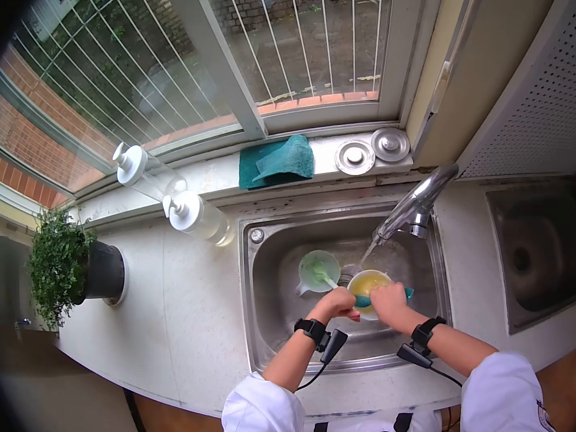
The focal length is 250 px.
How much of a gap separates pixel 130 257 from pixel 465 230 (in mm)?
1020

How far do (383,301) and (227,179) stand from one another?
439 mm

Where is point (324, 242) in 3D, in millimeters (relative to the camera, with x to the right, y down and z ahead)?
(120, 86, 811)

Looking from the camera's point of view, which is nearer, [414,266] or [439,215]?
[439,215]

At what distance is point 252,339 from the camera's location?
0.566 meters

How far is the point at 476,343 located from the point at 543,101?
416 millimetres

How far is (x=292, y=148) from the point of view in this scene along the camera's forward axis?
1.615 feet

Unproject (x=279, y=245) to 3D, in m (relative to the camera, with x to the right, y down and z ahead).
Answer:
(-0.027, 0.095, 0.809)

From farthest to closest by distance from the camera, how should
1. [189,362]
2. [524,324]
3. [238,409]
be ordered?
[189,362], [524,324], [238,409]

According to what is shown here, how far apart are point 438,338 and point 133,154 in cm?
67.9

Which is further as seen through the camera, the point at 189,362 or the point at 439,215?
the point at 189,362

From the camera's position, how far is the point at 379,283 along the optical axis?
1.795 ft

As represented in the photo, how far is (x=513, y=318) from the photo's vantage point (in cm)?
38.6

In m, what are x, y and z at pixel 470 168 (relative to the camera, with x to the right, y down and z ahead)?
(0.389, -0.110, 0.428)

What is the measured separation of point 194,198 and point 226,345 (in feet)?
1.206

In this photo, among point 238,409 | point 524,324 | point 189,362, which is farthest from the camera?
point 189,362

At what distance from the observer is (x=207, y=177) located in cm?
60.0

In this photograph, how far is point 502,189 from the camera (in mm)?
486

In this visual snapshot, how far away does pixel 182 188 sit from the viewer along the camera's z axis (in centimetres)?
63.1

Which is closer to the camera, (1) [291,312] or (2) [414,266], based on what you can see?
(2) [414,266]

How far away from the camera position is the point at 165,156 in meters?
0.573

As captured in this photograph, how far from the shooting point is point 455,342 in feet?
0.963

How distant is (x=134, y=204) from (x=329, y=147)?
22.82 inches
